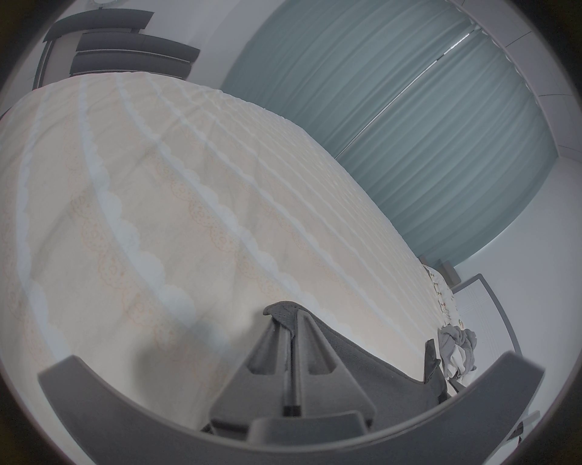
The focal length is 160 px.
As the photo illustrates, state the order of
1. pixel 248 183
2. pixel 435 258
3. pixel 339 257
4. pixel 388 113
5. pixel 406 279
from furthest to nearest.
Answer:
1. pixel 435 258
2. pixel 388 113
3. pixel 406 279
4. pixel 339 257
5. pixel 248 183

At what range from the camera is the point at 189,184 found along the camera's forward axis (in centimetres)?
13.5

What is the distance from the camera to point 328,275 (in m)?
0.193

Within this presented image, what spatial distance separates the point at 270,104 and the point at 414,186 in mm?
1617

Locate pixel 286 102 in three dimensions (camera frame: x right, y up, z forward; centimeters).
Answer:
(-4.2, 128.2, 128.1)

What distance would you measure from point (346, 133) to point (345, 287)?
145.4 centimetres

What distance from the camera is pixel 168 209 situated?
0.107 meters

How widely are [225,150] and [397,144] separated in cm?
148.3

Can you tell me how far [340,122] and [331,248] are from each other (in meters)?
1.439

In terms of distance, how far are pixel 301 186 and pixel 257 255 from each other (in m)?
0.207

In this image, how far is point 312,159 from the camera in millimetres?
540

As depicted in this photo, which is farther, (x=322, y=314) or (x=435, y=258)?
(x=435, y=258)

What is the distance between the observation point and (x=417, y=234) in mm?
1318

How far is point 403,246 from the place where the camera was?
33.08 inches

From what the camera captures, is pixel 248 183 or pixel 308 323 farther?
pixel 248 183

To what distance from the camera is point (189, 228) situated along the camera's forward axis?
112 mm

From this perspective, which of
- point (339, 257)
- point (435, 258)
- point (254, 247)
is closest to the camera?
point (254, 247)

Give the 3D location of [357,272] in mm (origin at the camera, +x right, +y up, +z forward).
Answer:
(112, -66, 248)

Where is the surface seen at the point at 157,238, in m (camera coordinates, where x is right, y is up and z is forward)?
(-0.094, -0.004, 0.091)

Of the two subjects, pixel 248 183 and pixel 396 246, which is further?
pixel 396 246

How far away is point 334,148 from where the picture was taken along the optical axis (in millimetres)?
1306

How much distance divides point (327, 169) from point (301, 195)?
0.396 metres

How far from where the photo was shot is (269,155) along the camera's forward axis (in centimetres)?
30.3
